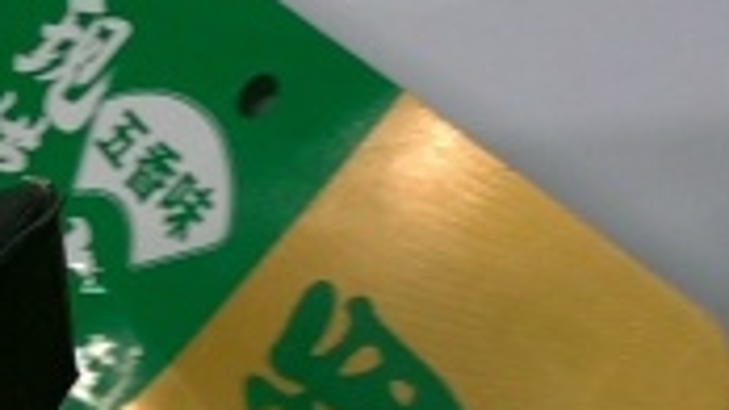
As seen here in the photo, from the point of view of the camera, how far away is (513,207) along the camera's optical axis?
12.3cm

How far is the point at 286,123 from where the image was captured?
0.14 meters

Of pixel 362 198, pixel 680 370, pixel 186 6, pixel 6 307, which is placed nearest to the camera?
pixel 6 307

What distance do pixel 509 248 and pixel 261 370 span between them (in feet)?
0.12

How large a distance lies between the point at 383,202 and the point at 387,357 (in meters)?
0.02

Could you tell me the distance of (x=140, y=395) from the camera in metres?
0.13

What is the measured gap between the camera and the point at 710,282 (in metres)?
0.12

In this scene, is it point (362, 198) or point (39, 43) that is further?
point (39, 43)

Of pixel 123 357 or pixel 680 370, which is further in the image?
pixel 123 357

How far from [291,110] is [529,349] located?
52 millimetres

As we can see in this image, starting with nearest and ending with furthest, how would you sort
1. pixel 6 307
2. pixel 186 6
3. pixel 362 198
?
pixel 6 307 → pixel 362 198 → pixel 186 6

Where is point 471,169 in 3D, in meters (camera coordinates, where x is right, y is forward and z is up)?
(0.015, 0.127, 0.005)

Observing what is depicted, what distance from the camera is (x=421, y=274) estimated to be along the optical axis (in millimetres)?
123

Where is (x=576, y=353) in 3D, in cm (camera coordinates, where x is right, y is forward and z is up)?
(2.6, 11.3, -1.8)

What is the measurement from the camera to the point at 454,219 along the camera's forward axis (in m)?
0.12

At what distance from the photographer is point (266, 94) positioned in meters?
0.14

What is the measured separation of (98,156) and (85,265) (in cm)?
2.0

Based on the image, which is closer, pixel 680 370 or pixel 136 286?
pixel 680 370

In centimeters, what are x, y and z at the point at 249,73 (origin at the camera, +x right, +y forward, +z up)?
(-1.9, 14.7, 2.1)

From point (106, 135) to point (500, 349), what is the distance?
3.12 inches

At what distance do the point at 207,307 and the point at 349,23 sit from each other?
0.06 m

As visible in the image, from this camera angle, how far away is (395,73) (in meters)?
0.15

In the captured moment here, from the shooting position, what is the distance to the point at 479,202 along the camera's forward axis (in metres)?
0.12
